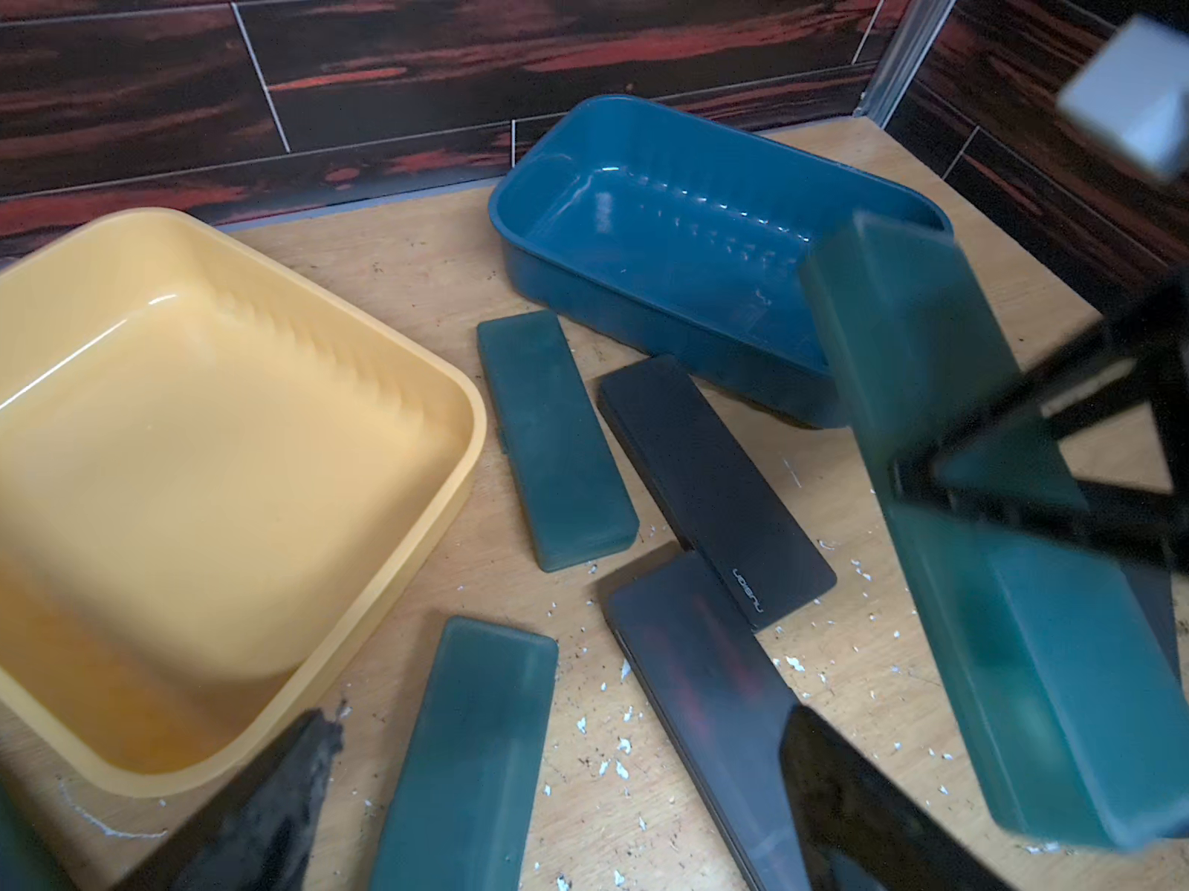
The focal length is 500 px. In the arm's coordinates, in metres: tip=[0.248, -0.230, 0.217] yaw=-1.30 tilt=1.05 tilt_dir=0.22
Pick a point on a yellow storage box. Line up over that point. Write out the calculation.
Yellow storage box: pixel (120, 463)
Spot straight below the gripper: (513, 777)
Gap right in the picture ≈ -0.270 m
Gap up in the picture ≈ 0.168 m
Picture right, in the arm's axes = (cos(yaw), sin(yaw)) = (cos(-1.30), sin(-1.30)) = (0.267, -0.964)
Picture up, in the arm's axes = (-sin(yaw), cos(yaw)) = (0.964, 0.267)
Move = gap right × picture right + gap up × picture up = -0.270 × (0.267, -0.964) + 0.168 × (0.964, 0.267) = (0.090, 0.305) m
Target = tip + move = (0.248, -0.230) + (0.090, 0.305) = (0.338, 0.075) m
Distance to move = √(0.090² + 0.305²) = 0.318 m
Lined up to begin with (within 0.02 m)? 0.318 ≥ 0.02, so no
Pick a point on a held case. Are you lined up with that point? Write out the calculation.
Held case: pixel (1016, 587)
Spot straight below the gripper: (513, 777)
Gap right in the picture ≈ 0.136 m
Gap up in the picture ≈ 0.036 m
Picture right, in the arm's axes = (cos(yaw), sin(yaw)) = (cos(-1.30), sin(-1.30)) = (0.267, -0.964)
Picture up, in the arm's axes = (-sin(yaw), cos(yaw)) = (0.964, 0.267)
Move = gap right × picture right + gap up × picture up = 0.136 × (0.267, -0.964) + 0.036 × (0.964, 0.267) = (0.071, -0.121) m
Target = tip + move = (0.248, -0.230) + (0.071, -0.121) = (0.319, -0.351) m
Distance to move = √(0.071² + (-0.121)²) = 0.140 m
Lined up (within 0.02 m)? 0.140 ≥ 0.02, so no
